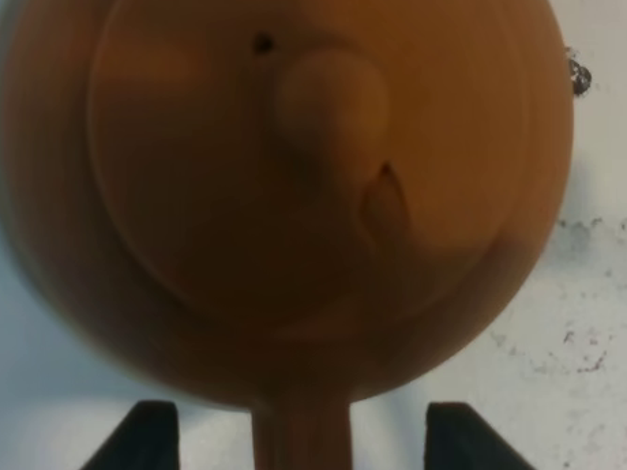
| the spot at (21, 439) observed depth (inches) | 7 |
| larger camera distance the spot at (526, 286) or the spot at (201, 315) | spot at (526, 286) |
| closer to viewer the spot at (32, 139) vs the spot at (529, 316) | spot at (32, 139) |
